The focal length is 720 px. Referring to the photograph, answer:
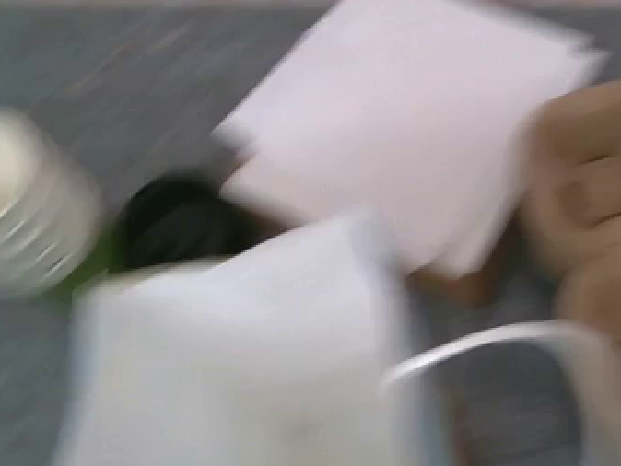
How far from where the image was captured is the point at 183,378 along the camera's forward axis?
0.980 ft

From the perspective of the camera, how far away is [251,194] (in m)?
0.551

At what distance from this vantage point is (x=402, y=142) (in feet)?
1.731

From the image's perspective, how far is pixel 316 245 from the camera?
26.5cm

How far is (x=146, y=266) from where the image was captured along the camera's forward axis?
556 millimetres

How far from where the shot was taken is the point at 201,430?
303 mm

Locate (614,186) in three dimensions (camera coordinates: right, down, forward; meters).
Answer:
(0.197, -0.030, 0.444)

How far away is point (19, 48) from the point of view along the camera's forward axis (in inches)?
31.27

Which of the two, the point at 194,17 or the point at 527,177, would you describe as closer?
the point at 527,177

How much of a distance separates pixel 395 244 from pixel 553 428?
0.537ft

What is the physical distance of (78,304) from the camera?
0.559 metres

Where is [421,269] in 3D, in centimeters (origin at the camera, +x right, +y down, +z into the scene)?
(7.7, 2.6, 49.3)

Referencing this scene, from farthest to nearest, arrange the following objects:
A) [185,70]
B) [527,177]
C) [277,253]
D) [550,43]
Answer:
[185,70]
[550,43]
[527,177]
[277,253]

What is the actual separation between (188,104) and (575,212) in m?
0.389

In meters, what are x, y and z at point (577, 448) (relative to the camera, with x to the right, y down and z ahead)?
(0.175, 0.142, 0.447)

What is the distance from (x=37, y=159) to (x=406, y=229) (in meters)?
0.236

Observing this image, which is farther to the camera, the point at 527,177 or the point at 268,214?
the point at 268,214

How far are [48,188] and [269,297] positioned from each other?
256 millimetres

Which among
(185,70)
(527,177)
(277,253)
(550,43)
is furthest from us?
(185,70)

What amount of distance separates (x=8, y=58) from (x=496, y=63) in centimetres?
51.5

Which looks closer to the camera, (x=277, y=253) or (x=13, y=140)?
(x=277, y=253)

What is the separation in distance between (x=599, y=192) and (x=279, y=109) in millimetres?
251

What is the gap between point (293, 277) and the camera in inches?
10.51
